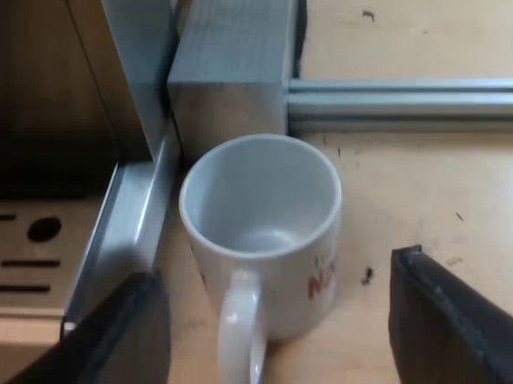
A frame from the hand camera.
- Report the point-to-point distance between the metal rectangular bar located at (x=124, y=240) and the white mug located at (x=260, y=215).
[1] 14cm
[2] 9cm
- 2
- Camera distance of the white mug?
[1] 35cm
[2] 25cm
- 1
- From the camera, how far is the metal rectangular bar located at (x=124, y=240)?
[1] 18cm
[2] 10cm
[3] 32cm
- 3
